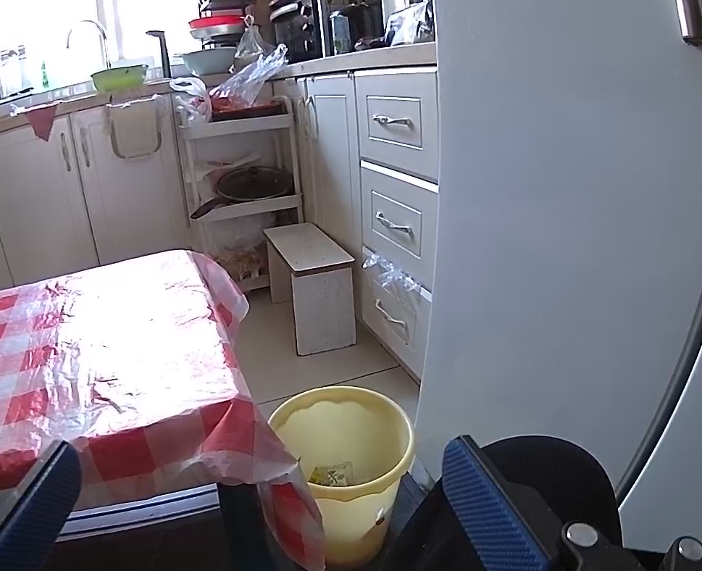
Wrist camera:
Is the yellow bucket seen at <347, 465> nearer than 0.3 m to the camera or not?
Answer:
No.
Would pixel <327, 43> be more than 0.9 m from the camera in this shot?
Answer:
Yes.
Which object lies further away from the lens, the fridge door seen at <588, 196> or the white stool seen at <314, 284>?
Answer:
The white stool.
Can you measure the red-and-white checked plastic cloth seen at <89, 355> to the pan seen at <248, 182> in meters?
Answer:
Roughly 1.09 m.
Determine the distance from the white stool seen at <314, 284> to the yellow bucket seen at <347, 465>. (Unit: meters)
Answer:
Roughly 0.54 m.
